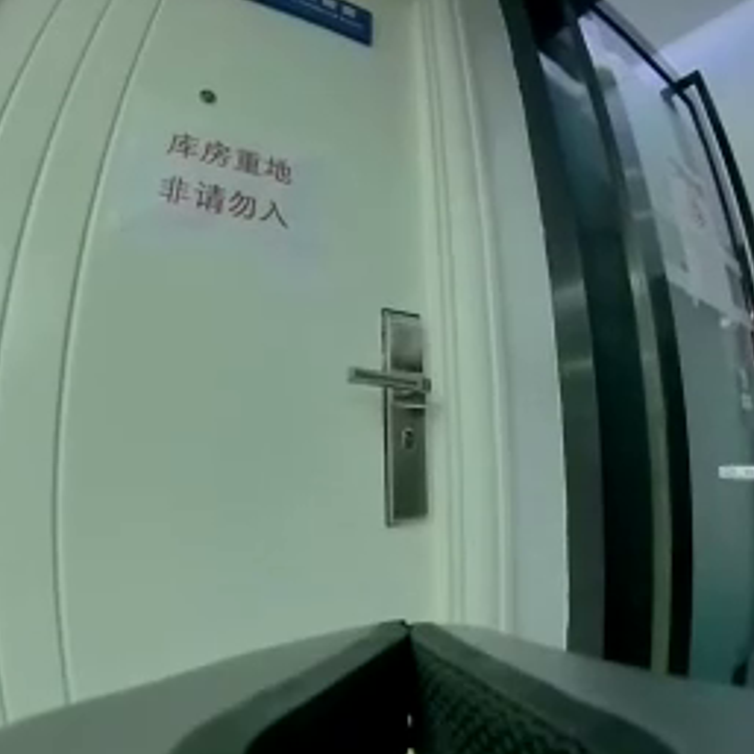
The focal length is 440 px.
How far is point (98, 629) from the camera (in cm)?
40.4
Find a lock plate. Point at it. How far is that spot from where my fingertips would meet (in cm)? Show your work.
Where the fingertips would meet: pixel (443, 602), depth ≈ 11.0 cm
Lock plate: pixel (403, 415), depth ≈ 69.1 cm
Ahead = object depth - fingertip depth = 69.1 - 11.0 = 58.1 cm
Right of the fingertips ≈ -2.3 cm
Down from the fingertips ≈ -2.9 cm
Straight-line distance = sqrt(ahead^2 + right^2 + down^2) = sqrt(58.1^2 + (-2.3)^2 + (-2.9)^2) = 58.2 cm
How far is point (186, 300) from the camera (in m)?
0.534
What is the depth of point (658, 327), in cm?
86.1
